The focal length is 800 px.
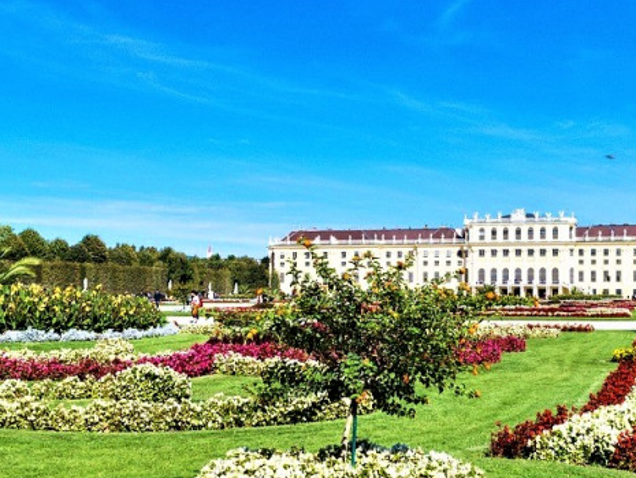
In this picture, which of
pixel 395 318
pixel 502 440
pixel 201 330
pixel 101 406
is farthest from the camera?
pixel 201 330

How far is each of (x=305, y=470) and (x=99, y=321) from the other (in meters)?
17.3

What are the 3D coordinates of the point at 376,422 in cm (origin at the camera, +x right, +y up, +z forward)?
(75, -235, 1014)

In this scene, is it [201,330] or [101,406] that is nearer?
[101,406]

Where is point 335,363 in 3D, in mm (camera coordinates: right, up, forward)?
(136, -945, 6044)

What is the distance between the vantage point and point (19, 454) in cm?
836

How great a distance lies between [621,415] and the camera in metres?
8.09

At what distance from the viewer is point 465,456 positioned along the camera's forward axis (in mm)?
7989

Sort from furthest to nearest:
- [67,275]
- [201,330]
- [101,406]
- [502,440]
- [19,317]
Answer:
[67,275] > [201,330] > [19,317] > [101,406] > [502,440]

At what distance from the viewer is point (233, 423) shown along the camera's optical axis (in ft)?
32.9

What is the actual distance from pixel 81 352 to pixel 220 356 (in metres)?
2.97

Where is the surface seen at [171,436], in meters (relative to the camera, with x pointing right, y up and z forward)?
(-1.68, -2.28, 9.32)

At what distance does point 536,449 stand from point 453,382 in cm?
205

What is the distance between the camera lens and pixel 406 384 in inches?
234

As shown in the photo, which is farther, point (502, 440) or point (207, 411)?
point (207, 411)

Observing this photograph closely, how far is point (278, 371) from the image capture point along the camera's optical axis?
6302mm

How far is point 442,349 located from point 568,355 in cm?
1399

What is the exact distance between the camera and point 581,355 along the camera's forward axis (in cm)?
1859

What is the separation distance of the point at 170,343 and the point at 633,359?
1174cm

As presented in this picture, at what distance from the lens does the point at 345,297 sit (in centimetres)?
600

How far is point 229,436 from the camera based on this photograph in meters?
9.26

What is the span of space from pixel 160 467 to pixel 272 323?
8.01 ft

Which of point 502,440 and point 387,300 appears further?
point 502,440
